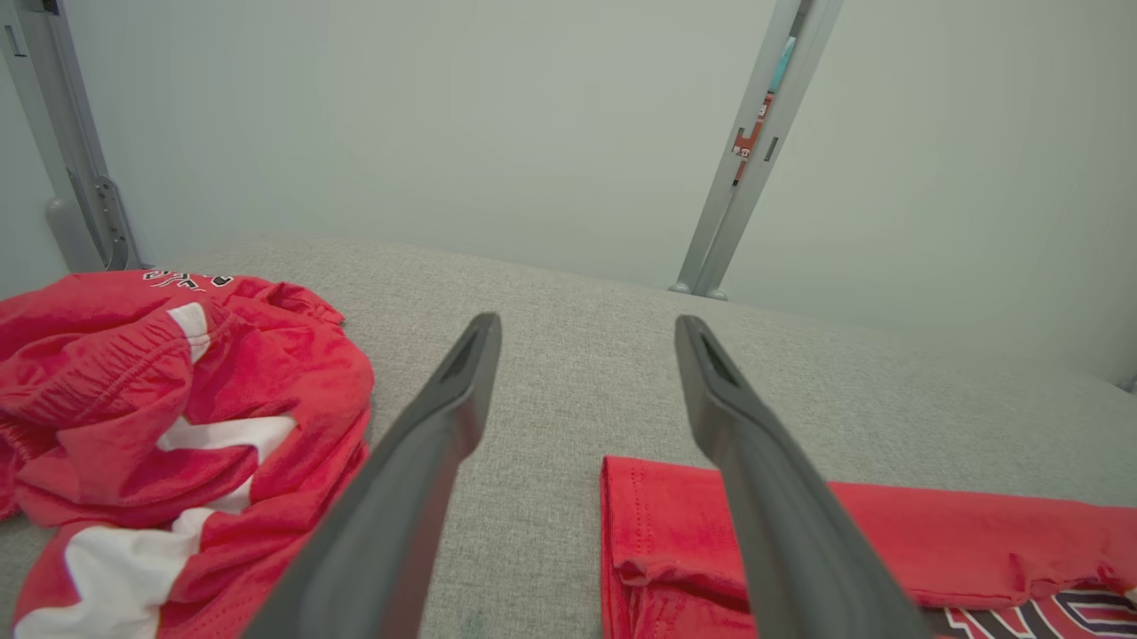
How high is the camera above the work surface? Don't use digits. eighteen centimetres
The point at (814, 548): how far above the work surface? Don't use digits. thirteen centimetres
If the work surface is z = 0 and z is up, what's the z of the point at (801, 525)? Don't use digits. thirteen centimetres
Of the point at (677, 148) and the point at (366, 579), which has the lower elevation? the point at (677, 148)
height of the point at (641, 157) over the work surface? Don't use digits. six centimetres
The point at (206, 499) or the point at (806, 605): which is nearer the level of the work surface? the point at (206, 499)
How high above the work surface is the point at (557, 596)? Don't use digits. zero centimetres
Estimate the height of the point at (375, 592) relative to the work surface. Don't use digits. twelve centimetres
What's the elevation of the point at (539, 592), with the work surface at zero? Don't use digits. zero centimetres
